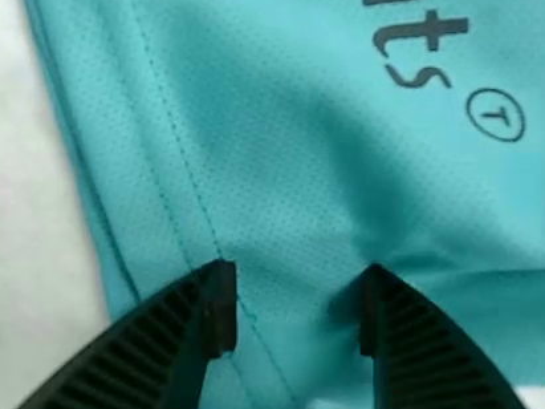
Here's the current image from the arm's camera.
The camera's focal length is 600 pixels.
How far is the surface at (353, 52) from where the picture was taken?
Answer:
The camera sees the surface at (353, 52) at a depth of 13.3 cm.
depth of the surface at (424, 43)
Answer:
The estimated depth of the surface at (424, 43) from the camera is 13.6 cm.
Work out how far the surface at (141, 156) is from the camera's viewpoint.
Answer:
The distance from the camera to the surface at (141, 156) comes out to 13.3 cm.
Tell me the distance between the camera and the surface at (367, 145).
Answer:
The surface at (367, 145) sits 13.1 cm from the camera.
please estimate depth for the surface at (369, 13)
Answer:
The distance from the camera to the surface at (369, 13) comes out to 13.5 cm.
